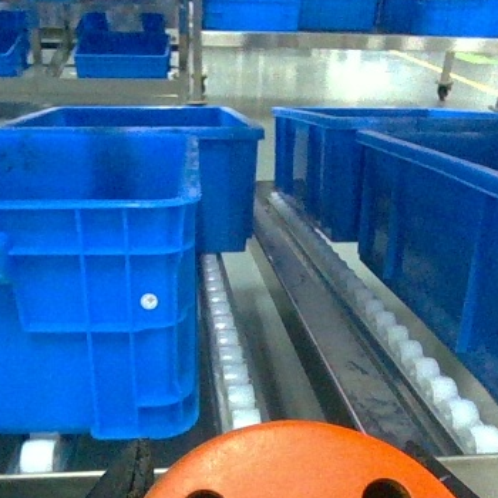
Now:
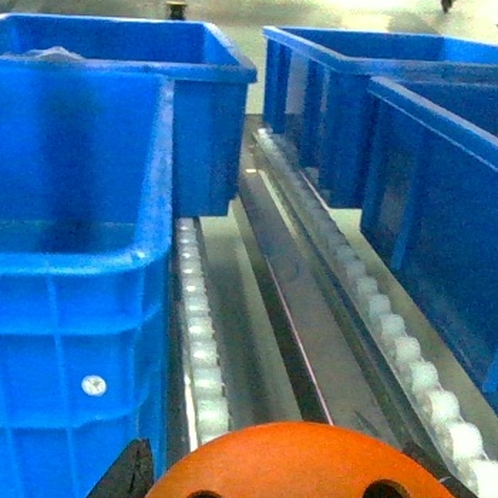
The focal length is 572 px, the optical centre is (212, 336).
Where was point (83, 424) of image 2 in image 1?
[141, 330]
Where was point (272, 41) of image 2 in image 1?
[279, 119]
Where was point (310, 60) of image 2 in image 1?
[310, 125]
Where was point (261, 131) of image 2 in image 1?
[273, 194]
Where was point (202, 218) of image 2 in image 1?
[225, 255]
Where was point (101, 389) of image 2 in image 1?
[154, 304]
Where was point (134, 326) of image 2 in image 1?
[178, 251]
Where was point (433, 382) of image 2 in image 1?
[418, 354]
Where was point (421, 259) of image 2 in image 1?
[406, 267]
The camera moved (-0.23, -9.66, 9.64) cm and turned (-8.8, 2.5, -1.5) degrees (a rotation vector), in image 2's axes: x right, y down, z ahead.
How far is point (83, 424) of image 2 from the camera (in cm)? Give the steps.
Same point in image 1: (141, 330)
Lens distortion: small
With the camera's turn undone = (141, 330) rotated by (8.8, -2.5, 1.5) degrees = (116, 239)
Disparity in y = 239 - 424 = -185 px
Pixels from centre = 239 - 336 = -97 px
Depth = (focal length * move down - pixels from centre * move ahead) / disparity = (572 * (-9.66) - (-97) * 9.64) / (-185) = (-5525.52 - (-935.08)) / (-185) = -4590.44 / (-185) = 24.8 cm
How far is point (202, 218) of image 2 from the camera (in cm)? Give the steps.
Same point in image 1: (225, 255)
Lens distortion: small
With the camera's turn undone = (225, 255) rotated by (8.8, -2.5, 1.5) degrees = (203, 163)
Disparity in y = 163 - 218 = -55 px
Pixels from centre = 163 - 336 = -173 px
Depth = (focal length * move down - pixels from centre * move ahead) / disparity = (572 * (-9.66) - (-173) * 9.64) / (-55) = (-5525.52 - (-1667.72)) / (-55) = -3857.8 / (-55) = 70.1 cm
